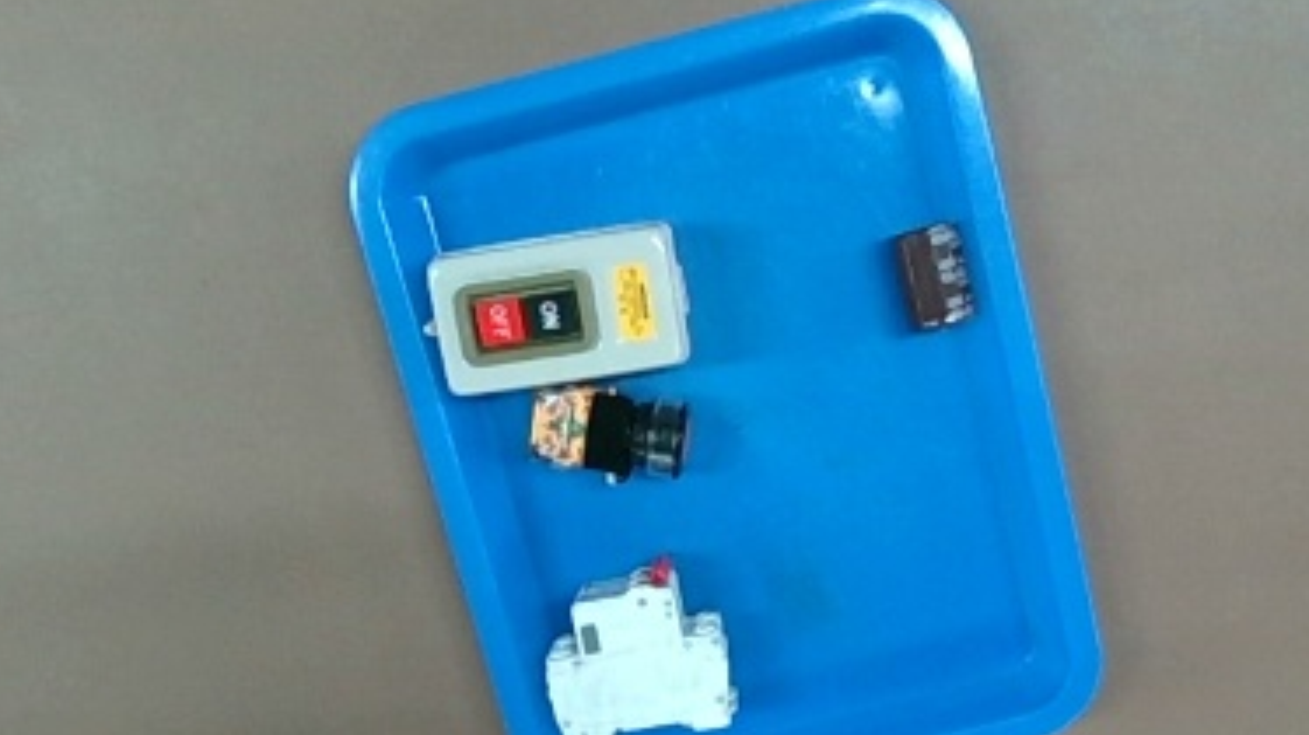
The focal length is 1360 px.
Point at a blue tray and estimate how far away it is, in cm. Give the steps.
Pixel: (873, 498)
Edge pixels: (440, 495), (1033, 341)
Span in pixels = sqrt((1033 - 440)^2 + (495 - 341)^2) = 613 px
Actual span ≈ 26.1 cm
Depth = focal length * actual span / span in pixels = 1360 * 26.1 / 613 = 57.9 cm
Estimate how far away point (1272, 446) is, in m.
0.612
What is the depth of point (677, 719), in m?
0.595
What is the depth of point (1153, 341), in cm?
60.3
